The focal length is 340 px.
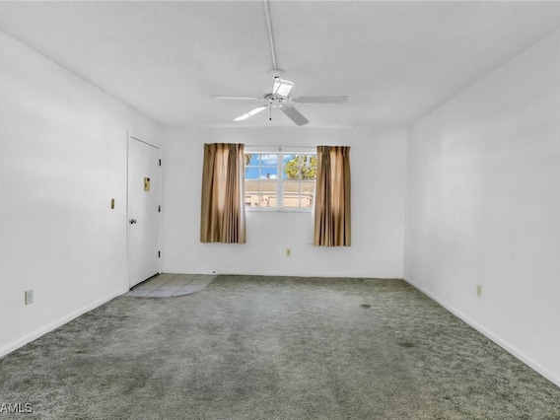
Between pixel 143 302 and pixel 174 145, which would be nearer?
pixel 143 302

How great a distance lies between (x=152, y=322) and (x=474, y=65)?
12.1 feet

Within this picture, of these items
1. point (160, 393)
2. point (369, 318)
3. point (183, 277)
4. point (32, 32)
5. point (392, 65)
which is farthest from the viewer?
point (183, 277)

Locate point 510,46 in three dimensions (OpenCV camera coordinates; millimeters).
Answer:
(1727, -1224, 2564)

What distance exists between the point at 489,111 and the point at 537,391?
7.40 ft

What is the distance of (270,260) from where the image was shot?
5.48 meters

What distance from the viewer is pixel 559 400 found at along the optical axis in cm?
205

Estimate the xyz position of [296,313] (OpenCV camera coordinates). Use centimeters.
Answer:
(17, 109, 362)

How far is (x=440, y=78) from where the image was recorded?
321 cm

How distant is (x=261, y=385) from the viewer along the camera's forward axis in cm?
218

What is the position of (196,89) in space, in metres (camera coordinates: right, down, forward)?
(-0.88, -1.27, 3.59)

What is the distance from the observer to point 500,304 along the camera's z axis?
9.37 feet

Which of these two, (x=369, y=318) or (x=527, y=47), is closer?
(x=527, y=47)

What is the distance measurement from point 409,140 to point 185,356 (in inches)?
172

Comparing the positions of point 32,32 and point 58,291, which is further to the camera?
point 58,291

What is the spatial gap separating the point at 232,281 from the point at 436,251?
2.79 meters

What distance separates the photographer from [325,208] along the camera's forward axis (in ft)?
17.3

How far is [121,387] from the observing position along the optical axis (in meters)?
2.12

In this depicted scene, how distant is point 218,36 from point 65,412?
2.53 metres

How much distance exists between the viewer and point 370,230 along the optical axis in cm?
541

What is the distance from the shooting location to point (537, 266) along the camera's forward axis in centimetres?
245

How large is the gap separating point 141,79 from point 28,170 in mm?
1313

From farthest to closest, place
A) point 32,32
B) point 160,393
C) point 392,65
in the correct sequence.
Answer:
point 392,65 → point 32,32 → point 160,393
